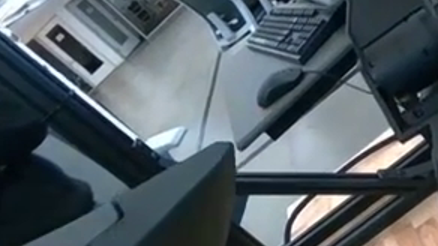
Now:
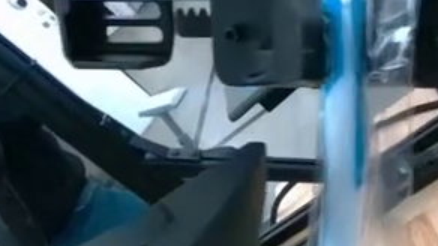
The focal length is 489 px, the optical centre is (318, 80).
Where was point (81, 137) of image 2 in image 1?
[113, 160]
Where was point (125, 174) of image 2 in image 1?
hidden
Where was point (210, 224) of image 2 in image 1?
on the gripper
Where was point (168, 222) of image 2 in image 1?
on the gripper
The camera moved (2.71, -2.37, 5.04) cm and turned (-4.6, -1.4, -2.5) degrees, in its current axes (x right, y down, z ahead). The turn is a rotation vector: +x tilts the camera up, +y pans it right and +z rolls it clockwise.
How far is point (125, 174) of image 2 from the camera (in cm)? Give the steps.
Match in image 1: hidden, so can't triangulate
Estimated depth ≈ 51.7 cm
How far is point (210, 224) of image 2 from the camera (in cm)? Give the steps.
Match in image 1: it moves with the camera, so can't triangulate
Estimated depth ≈ 6.9 cm
